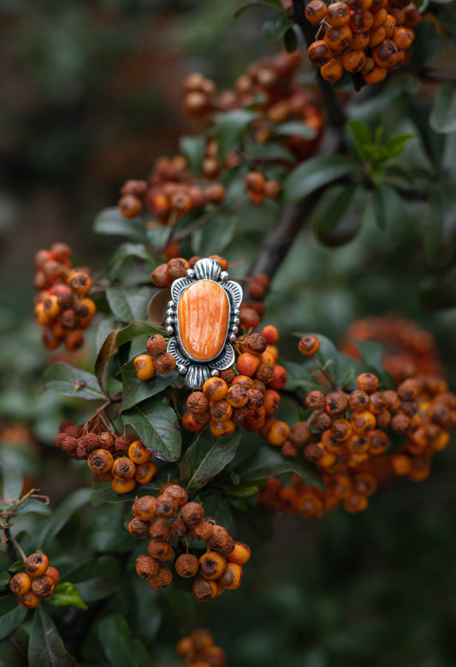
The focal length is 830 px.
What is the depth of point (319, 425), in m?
0.25
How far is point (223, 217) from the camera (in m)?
0.29
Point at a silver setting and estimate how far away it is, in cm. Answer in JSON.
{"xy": [173, 329], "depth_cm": 24.0}
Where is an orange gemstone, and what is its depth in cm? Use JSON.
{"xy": [204, 319], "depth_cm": 23.7}
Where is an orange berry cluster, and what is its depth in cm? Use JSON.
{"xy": [265, 100], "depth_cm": 33.0}
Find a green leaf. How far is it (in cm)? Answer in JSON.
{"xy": [277, 467], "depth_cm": 25.0}
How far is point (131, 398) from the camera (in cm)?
23.4
